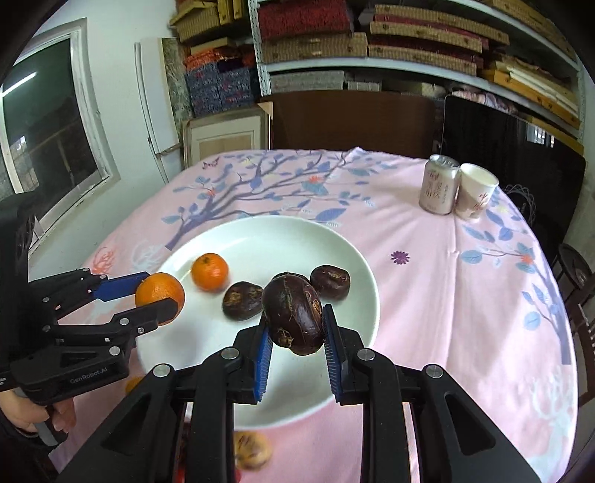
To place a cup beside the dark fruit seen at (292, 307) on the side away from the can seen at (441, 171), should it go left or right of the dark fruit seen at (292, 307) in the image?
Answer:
left
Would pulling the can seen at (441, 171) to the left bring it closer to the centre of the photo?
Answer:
yes
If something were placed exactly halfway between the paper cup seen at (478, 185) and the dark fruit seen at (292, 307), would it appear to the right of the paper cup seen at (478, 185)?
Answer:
no
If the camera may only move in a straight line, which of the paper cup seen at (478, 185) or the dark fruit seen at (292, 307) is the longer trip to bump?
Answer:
the paper cup
